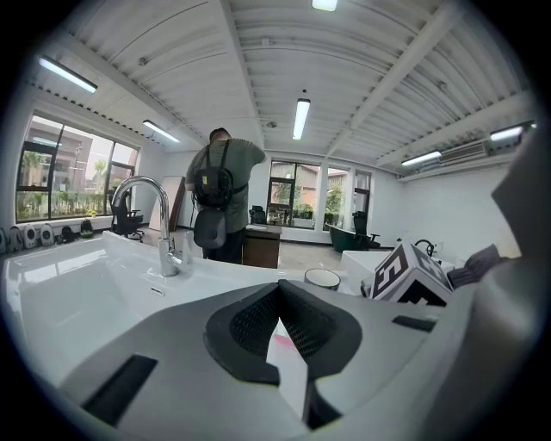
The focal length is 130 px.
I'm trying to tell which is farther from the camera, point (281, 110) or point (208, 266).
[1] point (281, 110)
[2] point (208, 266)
1
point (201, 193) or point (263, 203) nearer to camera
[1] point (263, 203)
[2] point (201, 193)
2
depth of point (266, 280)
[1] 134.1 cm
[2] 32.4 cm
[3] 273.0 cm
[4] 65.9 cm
2
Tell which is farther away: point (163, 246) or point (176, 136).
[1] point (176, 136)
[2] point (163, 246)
1
